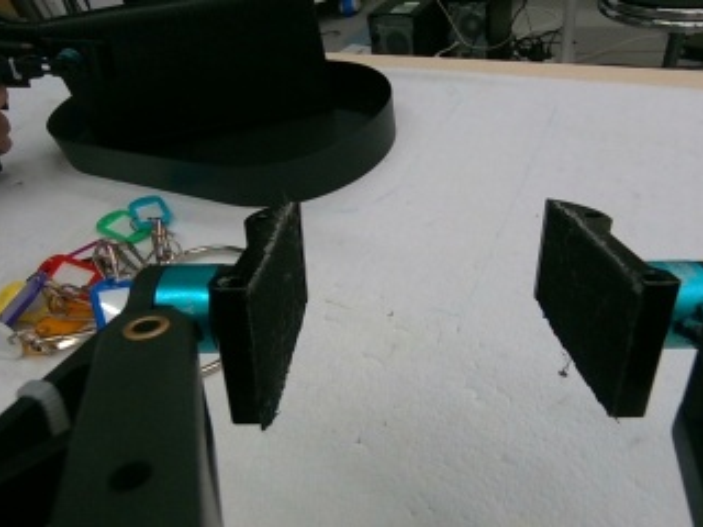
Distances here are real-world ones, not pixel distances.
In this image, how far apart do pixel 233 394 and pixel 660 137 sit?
309 mm

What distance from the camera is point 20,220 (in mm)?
348

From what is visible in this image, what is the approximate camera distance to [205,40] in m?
0.350

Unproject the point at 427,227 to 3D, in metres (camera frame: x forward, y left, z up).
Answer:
(0.261, -0.042, 0.020)

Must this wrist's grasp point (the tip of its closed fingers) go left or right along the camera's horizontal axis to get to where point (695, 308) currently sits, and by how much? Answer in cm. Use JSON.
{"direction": "right", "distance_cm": 4.2}

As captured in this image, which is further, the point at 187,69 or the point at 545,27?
the point at 545,27

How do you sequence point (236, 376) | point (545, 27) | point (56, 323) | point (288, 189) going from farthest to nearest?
point (545, 27)
point (288, 189)
point (56, 323)
point (236, 376)

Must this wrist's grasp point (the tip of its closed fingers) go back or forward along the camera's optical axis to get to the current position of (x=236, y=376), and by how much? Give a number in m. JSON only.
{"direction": "back", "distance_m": 0.033}

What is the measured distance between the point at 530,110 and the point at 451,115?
0.186ft

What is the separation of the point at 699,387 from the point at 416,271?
0.169 meters

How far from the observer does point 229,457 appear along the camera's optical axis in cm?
18.3

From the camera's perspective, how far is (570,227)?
0.092 metres

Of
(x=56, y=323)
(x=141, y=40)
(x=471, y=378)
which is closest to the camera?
(x=471, y=378)

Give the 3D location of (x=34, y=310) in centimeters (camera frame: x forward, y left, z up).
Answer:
(26.3, 16.7, -2.5)

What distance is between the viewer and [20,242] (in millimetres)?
327

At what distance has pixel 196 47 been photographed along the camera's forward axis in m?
0.352

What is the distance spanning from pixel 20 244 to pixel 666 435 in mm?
370

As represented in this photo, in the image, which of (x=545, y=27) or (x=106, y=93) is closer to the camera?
(x=106, y=93)

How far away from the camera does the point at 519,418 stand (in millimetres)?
171

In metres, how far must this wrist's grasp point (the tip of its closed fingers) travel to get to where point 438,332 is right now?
0.101

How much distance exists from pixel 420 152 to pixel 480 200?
0.225 feet

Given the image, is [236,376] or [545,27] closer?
[236,376]

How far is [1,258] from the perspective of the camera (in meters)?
0.316

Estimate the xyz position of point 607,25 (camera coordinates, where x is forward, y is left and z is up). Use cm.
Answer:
(201.7, -112.9, 105.2)

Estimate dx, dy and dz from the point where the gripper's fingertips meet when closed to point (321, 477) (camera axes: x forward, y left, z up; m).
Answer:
(0.059, 0.027, -0.070)

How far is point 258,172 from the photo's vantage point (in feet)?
0.937

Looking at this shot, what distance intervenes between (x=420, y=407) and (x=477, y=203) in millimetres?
132
